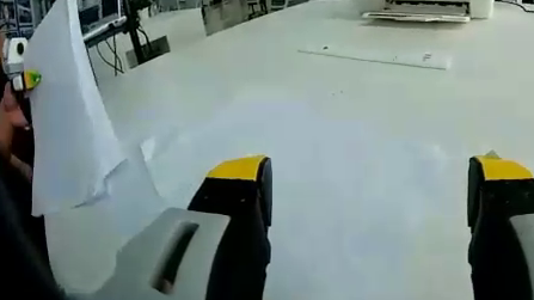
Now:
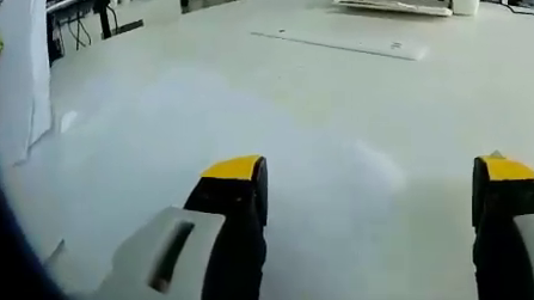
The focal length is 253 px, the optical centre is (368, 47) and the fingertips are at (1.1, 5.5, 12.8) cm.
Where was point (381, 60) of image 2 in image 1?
[416, 71]
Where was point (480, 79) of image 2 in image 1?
[496, 82]
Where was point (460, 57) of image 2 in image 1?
[479, 63]
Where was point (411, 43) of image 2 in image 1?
[438, 52]
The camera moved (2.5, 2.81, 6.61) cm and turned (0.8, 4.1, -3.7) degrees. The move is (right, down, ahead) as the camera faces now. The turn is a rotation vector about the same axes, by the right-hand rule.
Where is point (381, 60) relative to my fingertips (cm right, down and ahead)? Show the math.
Match in image 1: (416, 71)
Lens distortion: small
With the camera's turn undone = (416, 71) rotated by (-0.8, -4.1, 3.7) degrees = (396, 77)
Parallax in y = 77 - 60 = 17 px
Pixels from centre = 77 - 47 = 30 px
Depth = (focal length × move down - pixels from centre × move ahead) / parallax = (253 × 2.81 - 30 × 6.61) / 17 = (710.93 - 198.3) / 17 = 512.63 / 17 = 30.2 cm
Right of the camera = (x - centre x) × depth / focal length = (381 - 368) × 30.2 / 253 = 1.6 cm
Down from the camera = (y - centre y) × depth / focal length = (60 - 47) × 30.2 / 253 = 1.6 cm
From the fingertips = (right, down, depth) - fingertips = (1.6, 1.6, 30.2) - (1.1, 5.5, 12.8) = (0.5, -3.9, 17.4) cm
Between the fingers? no
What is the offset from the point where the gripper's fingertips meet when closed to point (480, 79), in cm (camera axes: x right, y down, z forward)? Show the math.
Match in image 1: (496, 82)
Lens distortion: too large to triangulate
Estimated depth ≈ 23.8 cm
Right of the camera ≈ 11.4 cm
Down from the camera ≈ 3.3 cm
From the fingertips = (right, down, depth) - fingertips = (11.4, 3.3, 23.8) - (1.1, 5.5, 12.8) = (10.3, -2.2, 11.0) cm
Between the fingers? no
